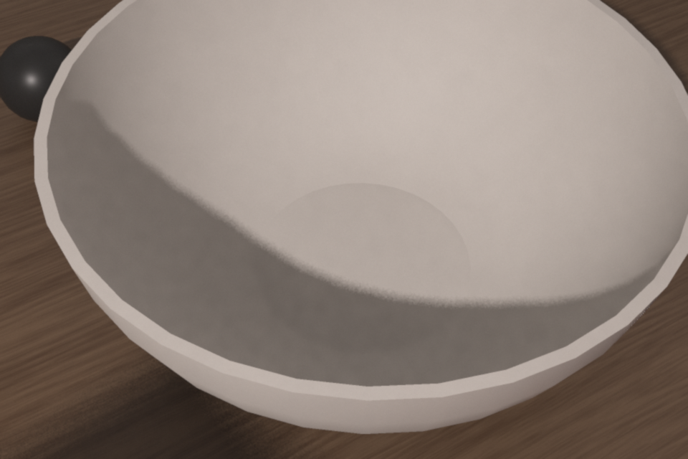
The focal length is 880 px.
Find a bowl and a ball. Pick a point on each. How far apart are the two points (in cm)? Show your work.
Bowl: pixel (368, 196), depth ≈ 28.2 cm
Ball: pixel (29, 73), depth ≈ 28.6 cm
Difference across the image ≈ 11.7 cm
Depth difference = 28.6 - 28.2 = 0.4 cm
Total distance = sqrt(difference across the image^2 + depth difference^2) = sqrt(11.7^2 + 0.4^2) = 11.7 cm
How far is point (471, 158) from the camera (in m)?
0.283
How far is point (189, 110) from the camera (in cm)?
27.0
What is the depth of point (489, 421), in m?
0.236
